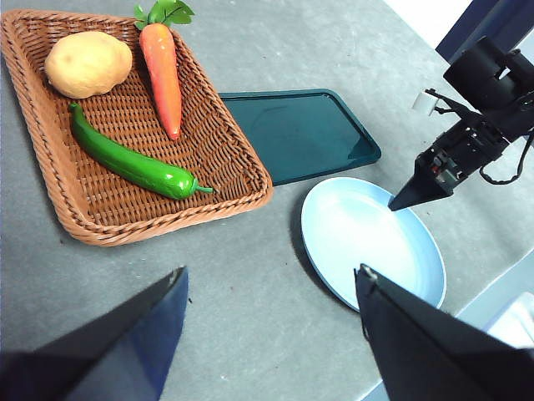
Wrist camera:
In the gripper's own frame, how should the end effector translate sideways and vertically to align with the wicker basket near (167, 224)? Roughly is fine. left by 0.09 m; down by 0.06 m
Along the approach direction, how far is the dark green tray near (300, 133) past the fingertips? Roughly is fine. 0.45 m
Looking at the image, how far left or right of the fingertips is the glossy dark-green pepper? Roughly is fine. left by 0.13 m
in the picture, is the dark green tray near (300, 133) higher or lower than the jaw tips higher
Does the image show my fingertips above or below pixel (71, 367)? above
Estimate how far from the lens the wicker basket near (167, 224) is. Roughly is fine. 0.31 m
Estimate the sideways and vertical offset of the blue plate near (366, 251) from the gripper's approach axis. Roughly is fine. right by 0.12 m; down by 0.15 m
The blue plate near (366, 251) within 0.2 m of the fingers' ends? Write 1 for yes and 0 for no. 0
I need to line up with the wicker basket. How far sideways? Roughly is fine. left by 0.09 m
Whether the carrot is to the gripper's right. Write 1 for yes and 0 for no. 0
